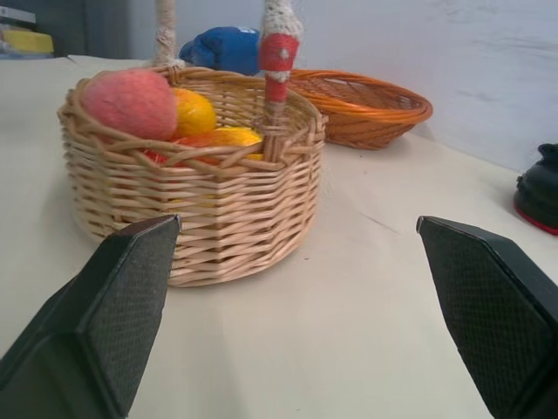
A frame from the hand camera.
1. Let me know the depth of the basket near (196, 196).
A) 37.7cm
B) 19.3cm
B
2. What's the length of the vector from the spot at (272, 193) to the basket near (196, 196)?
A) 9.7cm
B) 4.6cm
B
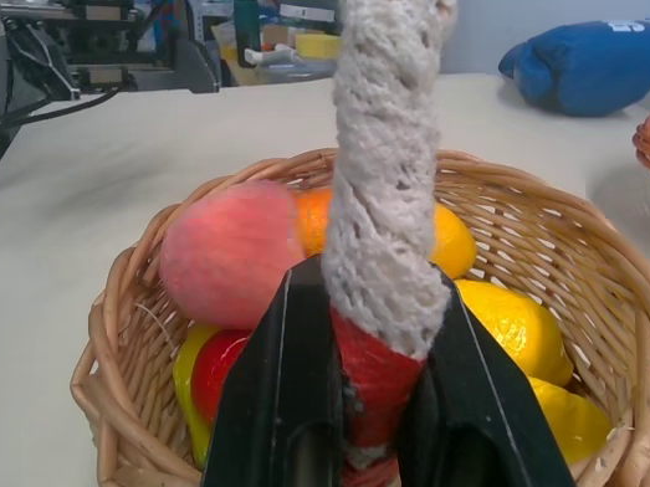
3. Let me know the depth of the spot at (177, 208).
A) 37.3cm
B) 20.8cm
B
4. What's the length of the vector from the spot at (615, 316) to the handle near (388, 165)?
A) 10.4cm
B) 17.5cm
B
